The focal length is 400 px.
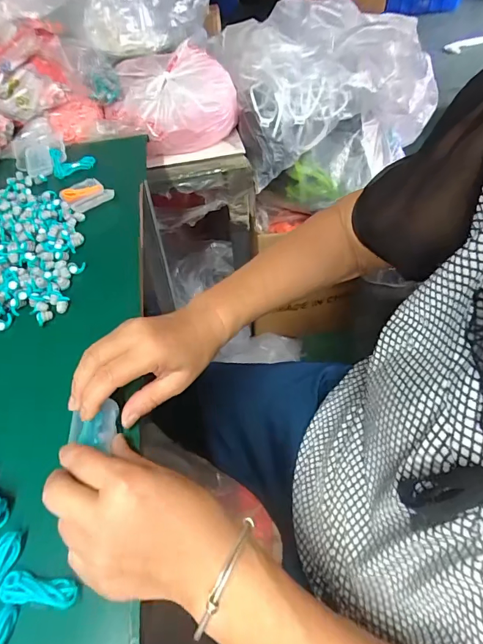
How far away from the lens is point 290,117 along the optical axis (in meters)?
0.74

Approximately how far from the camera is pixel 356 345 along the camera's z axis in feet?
4.03

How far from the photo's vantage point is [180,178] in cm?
73.9

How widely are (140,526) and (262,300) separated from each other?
8.44 inches

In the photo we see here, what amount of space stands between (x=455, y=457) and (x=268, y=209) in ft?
2.55

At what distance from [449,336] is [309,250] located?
16.5cm

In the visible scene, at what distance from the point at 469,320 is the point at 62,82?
28.15 inches

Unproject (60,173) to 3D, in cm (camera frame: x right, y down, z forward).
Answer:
(-27.1, -22.3, 56.0)

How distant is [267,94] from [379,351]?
67.8cm

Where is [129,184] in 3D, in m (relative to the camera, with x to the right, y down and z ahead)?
(-0.218, -0.269, 0.741)

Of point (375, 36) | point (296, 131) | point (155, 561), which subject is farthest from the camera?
point (375, 36)

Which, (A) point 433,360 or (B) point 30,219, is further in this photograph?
(B) point 30,219

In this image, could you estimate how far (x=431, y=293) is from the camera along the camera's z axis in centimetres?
28.8

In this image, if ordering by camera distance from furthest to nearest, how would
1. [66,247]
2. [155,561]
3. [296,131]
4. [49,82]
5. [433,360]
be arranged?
[296,131] → [49,82] → [66,247] → [433,360] → [155,561]

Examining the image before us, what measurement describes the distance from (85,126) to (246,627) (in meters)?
0.70

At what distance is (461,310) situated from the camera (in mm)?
259

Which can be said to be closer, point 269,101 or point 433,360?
point 433,360

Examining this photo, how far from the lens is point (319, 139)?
0.81 metres

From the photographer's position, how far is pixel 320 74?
2.451ft

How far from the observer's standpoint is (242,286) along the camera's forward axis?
0.37 meters

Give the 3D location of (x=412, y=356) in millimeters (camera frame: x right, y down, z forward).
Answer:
(121, 23, 296)

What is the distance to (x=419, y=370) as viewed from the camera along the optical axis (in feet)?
0.93
